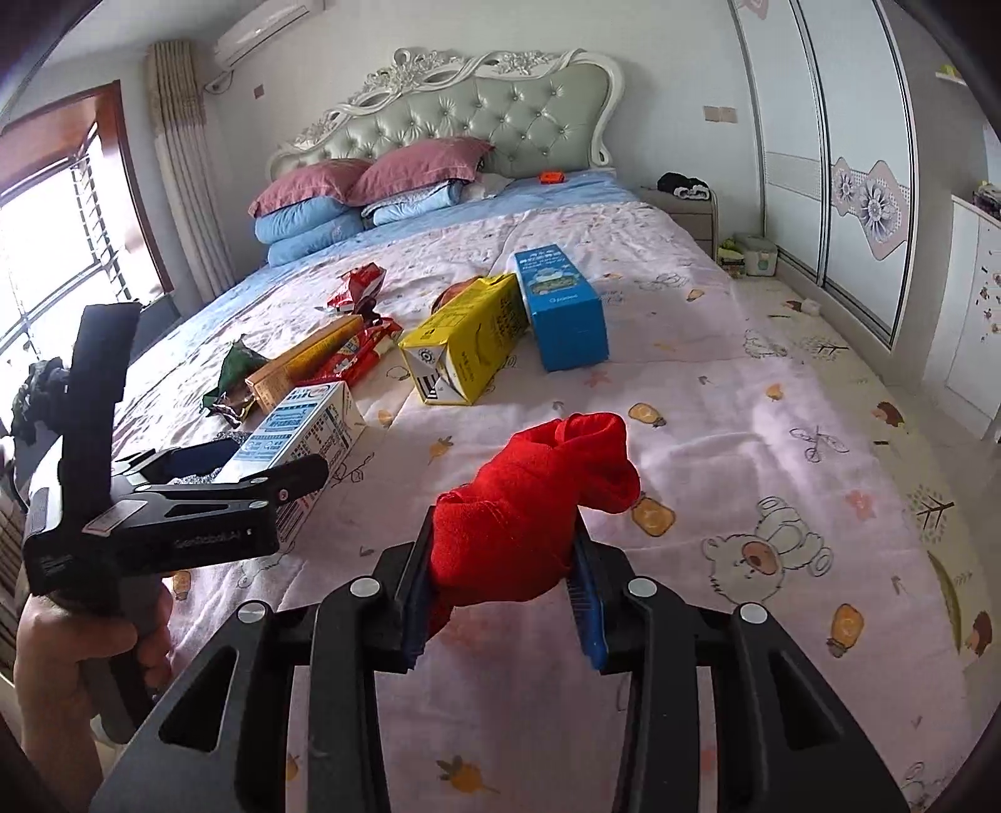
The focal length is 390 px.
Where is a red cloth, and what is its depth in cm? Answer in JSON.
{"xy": [505, 526], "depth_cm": 9.6}
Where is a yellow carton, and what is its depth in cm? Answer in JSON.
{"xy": [457, 351], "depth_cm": 22.3}
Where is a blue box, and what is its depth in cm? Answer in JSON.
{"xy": [561, 300], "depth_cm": 23.6}
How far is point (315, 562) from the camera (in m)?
0.16
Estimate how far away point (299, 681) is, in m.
0.10
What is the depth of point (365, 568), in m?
0.16
